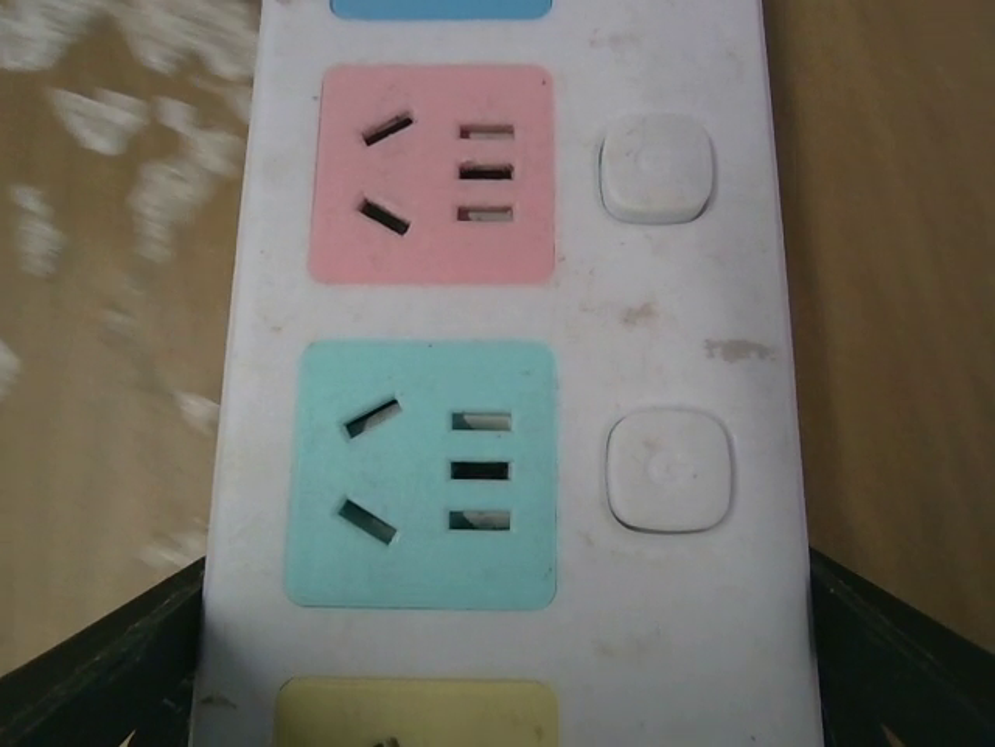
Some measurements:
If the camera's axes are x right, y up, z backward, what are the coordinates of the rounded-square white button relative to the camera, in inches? 0.8, -0.5, -2.9
